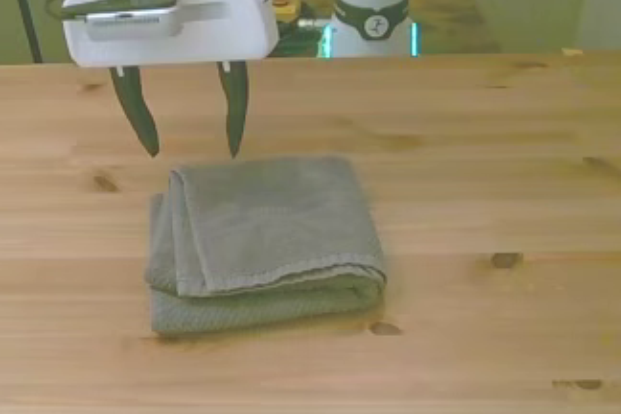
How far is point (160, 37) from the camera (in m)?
0.680
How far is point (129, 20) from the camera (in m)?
0.685
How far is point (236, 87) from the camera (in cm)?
69.6
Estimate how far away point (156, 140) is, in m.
0.755
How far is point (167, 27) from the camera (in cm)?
67.3
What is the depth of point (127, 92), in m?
0.725
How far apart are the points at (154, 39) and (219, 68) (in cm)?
6.4
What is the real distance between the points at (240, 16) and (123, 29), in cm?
11.5
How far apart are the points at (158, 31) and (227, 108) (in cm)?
9.4
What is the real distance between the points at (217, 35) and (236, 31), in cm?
1.9
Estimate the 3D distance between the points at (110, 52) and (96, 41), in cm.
1.6
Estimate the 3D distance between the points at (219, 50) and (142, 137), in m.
0.134
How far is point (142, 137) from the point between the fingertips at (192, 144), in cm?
4.9
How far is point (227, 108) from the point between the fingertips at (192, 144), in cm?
6.6
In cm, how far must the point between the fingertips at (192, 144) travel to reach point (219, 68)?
9.7
